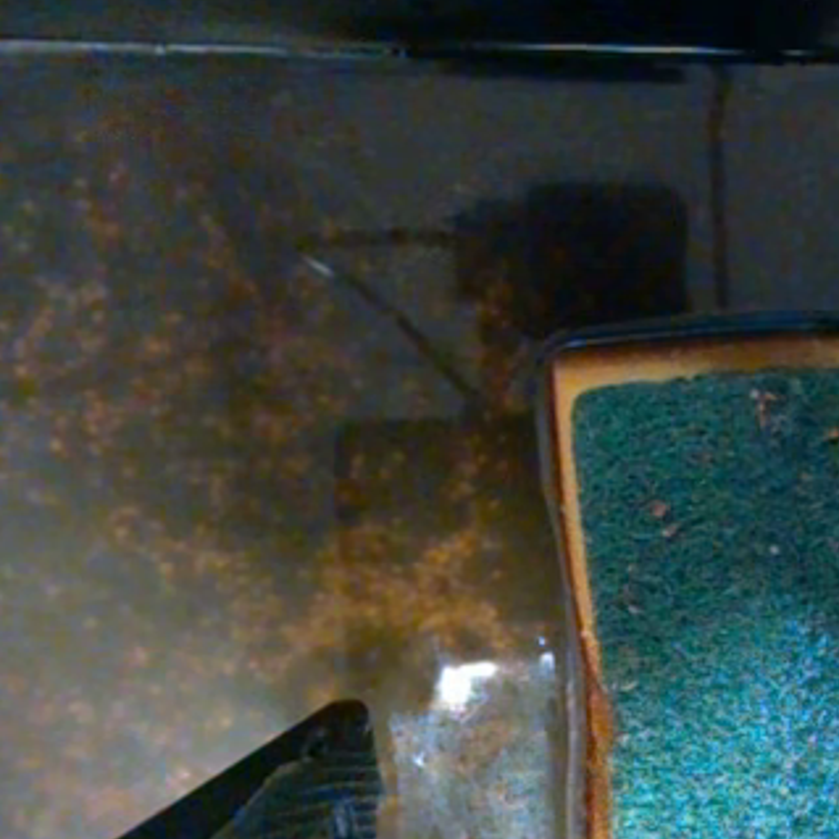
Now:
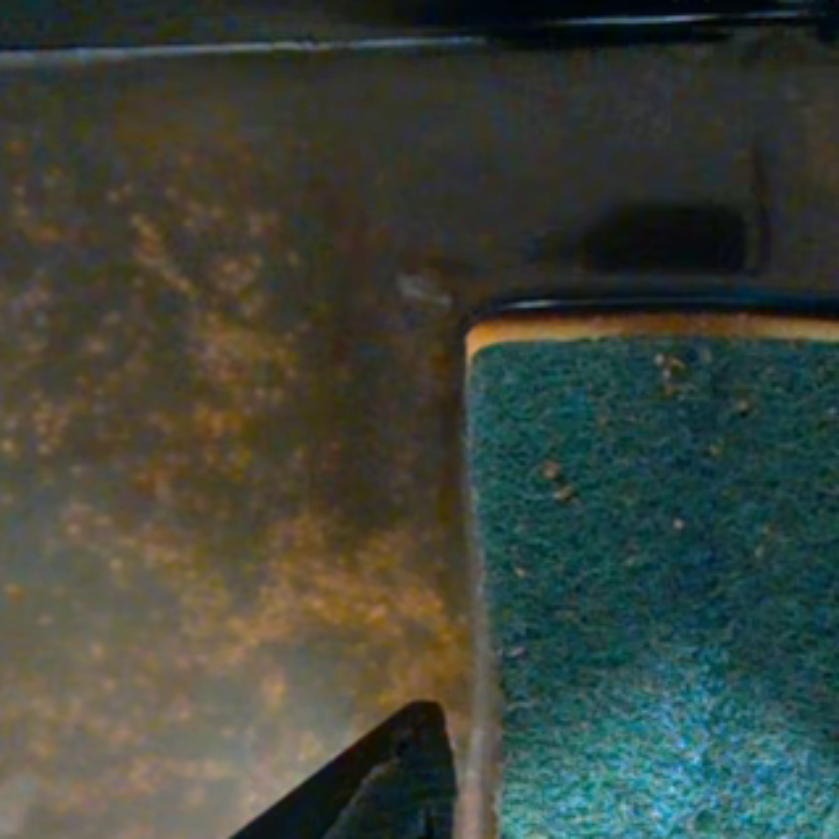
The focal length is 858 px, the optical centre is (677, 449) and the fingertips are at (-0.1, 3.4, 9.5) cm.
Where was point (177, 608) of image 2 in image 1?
[227, 615]
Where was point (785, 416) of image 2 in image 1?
out of view
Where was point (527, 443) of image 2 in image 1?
[635, 485]
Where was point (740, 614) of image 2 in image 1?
[832, 629]
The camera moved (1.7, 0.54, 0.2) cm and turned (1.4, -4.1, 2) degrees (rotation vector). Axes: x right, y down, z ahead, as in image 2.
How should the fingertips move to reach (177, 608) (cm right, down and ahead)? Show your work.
In image 1: (227, 615)
Lens distortion: small
With the camera's turn undone = (227, 615) rotated by (-1.4, 4.1, -2) degrees = (307, 645)
Shift in x = 307 - 177 = 130 px
Pixels from centre = 307 - 677 = -370 px
Depth = (focal length × move right - pixels from centre × move ahead) / shift = (858 × 1.7 - (-370) × 0.2) / 130 = (1458.6 - (-74)) / 130 = 1532.6 / 130 = 11.8 cm
Right of the camera = (x - centre x) × depth / focal length = (177 - 677) × 11.8 / 858 = -6.9 cm
Down from the camera = (y - centre y) × depth / focal length = (608 - 449) × 11.8 / 858 = 2.2 cm
Offset = (right, down, depth) - fingertips = (-6.9, 2.2, 11.8) - (-0.1, 3.4, 9.5) = (-6.8, -1.2, 2.3) cm
Between the fingers? no
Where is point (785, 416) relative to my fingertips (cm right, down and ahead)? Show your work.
In image 1: out of view, so can't triangulate
Estimated depth ≈ 8.7 cm
Right of the camera = (x - centre x) × depth / focal length = (785 - 677) × 8.7 / 858 = 1.1 cm
Down from the camera = (y - centre y) × depth / focal length = (416 - 449) × 8.7 / 858 = -0.3 cm
Offset = (right, down, depth) - fingertips = (1.1, -0.3, 8.7) - (-0.1, 3.4, 9.5) = (1.2, -3.7, -0.8) cm
Between the fingers? no
